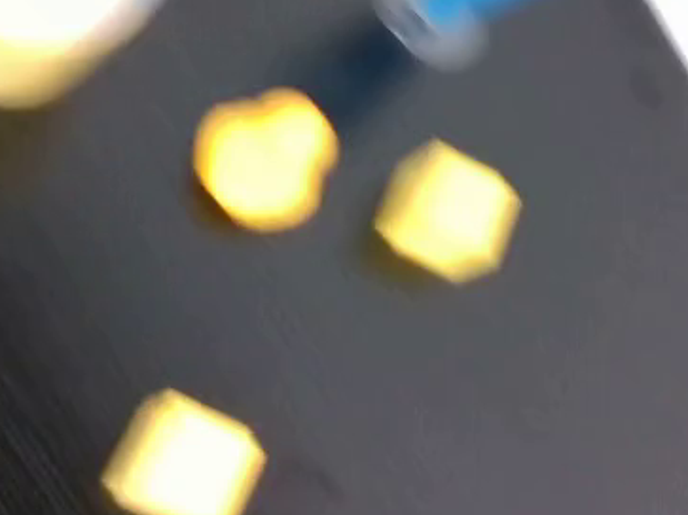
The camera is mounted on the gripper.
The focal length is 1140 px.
What distance separates pixel column 90, row 205 from the camera, in cm? Tell me briefly.
Looks like 45.6 cm.
What's the z-distance of pixel column 103, row 184 from the camera, in cm? Tell me briefly.
I'd estimate 46.1 cm.
Checking: how far is pixel column 279, row 220 from my camera right now, in cm? Tell me briefly.
The depth is 49.5 cm.
Can you tell how far pixel column 421, row 239 is from the camera, in cm? Tell me briefly.
Estimated at 50.7 cm.
At what distance from the camera does pixel column 289, row 52 appear, in cm? Tell me briefly.
The camera is 52.3 cm from pixel column 289, row 52.
How far back from the lens is pixel column 163, row 97, in cm? Tell me briefly.
Somewhere near 48.5 cm.
